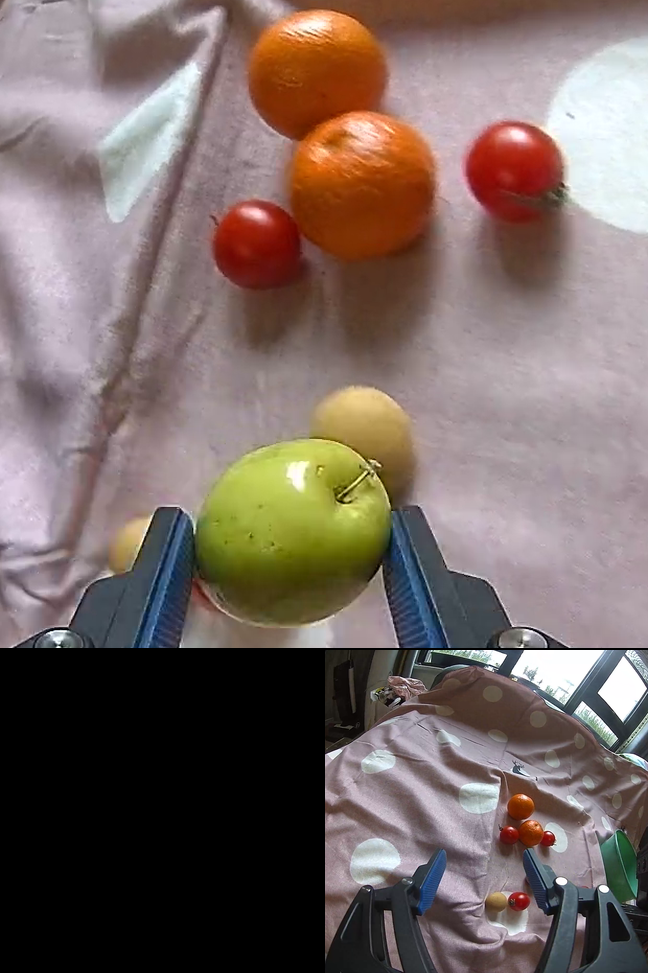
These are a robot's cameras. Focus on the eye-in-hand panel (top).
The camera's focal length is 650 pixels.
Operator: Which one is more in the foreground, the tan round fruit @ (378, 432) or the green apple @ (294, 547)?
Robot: the green apple
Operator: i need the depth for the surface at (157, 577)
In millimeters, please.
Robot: 97 millimeters
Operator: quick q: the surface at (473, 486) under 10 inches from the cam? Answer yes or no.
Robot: yes
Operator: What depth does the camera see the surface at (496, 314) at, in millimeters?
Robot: 171 millimeters
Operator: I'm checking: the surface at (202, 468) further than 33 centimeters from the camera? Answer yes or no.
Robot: no
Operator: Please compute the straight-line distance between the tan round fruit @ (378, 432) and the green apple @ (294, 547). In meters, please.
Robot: 0.051 meters
